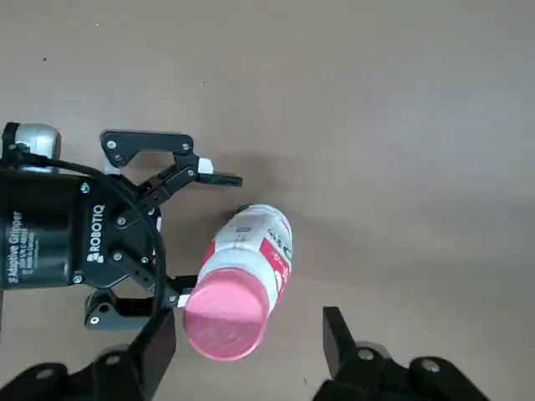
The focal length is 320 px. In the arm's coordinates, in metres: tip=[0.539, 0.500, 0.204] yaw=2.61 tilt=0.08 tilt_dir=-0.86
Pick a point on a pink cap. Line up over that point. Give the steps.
Pink cap: pixel (227, 307)
Spot straight below the gripper: (251, 315)
Offset right in the image ~ -0.009 m
Offset up in the image ~ 0.009 m
Image right, in the arm's axes = (cos(yaw), sin(yaw)) = (cos(2.61), sin(2.61)) = (-0.862, 0.507)
Image up, in the arm's axes = (-sin(yaw), cos(yaw)) = (-0.507, -0.862)
Move = offset right * image right + offset up * image up = -0.009 * (-0.862, 0.507) + 0.009 * (-0.507, -0.862) = (0.003, -0.012) m
New position = tip + move = (0.539, 0.500) + (0.003, -0.012) = (0.542, 0.488) m
Length of the move = sqrt(0.003**2 + (-0.012)**2) = 0.012 m
Already lined up (within 0.02 m)? 0.012 < 0.02, so yes
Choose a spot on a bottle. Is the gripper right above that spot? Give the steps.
Bottle: pixel (244, 275)
Spot straight below the gripper: (251, 315)
Offset right in the image ~ -0.003 m
Offset up in the image ~ 0.019 m
Image right, in the arm's axes = (cos(yaw), sin(yaw)) = (cos(2.61), sin(2.61)) = (-0.862, 0.507)
Image up, in the arm's axes = (-sin(yaw), cos(yaw)) = (-0.507, -0.862)
Move = offset right * image right + offset up * image up = -0.003 * (-0.862, 0.507) + 0.019 * (-0.507, -0.862) = (-0.007, -0.018) m
New position = tip + move = (0.539, 0.500) + (-0.007, -0.018) = (0.532, 0.482) m
Length of the move = sqrt((-0.007)**2 + (-0.018)**2) = 0.019 m
Lined up (within 0.02 m)? 0.019 < 0.02, so yes
